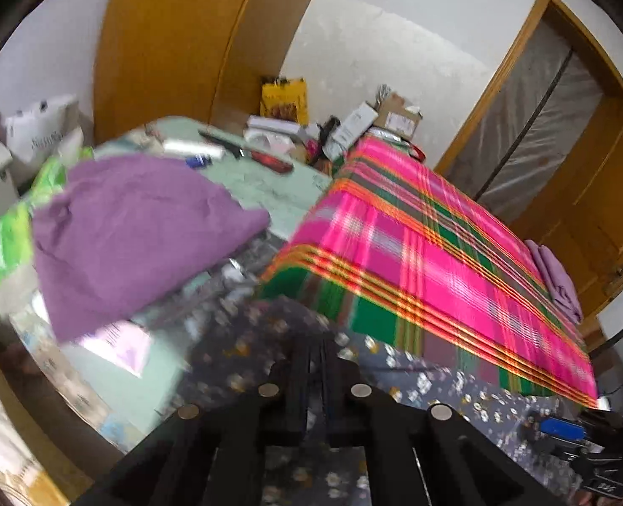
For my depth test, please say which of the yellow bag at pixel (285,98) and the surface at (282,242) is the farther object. yellow bag at pixel (285,98)
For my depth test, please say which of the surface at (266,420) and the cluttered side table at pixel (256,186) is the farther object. cluttered side table at pixel (256,186)
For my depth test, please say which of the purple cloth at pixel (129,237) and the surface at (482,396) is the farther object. purple cloth at pixel (129,237)
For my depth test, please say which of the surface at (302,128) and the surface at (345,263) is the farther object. surface at (302,128)
